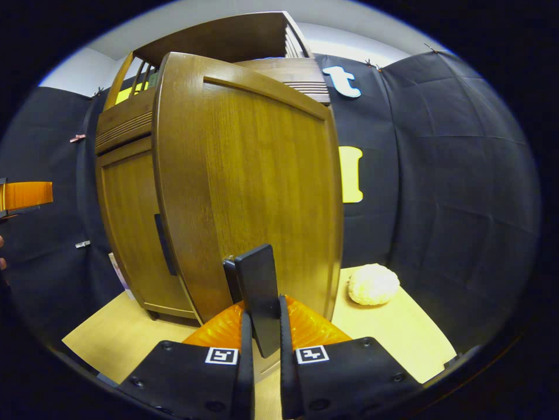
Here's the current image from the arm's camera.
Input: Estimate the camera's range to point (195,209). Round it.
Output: Approximately 9 centimetres
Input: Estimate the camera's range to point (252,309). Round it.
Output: Approximately 9 centimetres
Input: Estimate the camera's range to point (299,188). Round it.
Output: Approximately 16 centimetres
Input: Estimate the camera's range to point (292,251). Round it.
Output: Approximately 16 centimetres
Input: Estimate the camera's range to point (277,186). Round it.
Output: Approximately 14 centimetres
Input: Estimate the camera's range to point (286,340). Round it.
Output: Approximately 7 centimetres
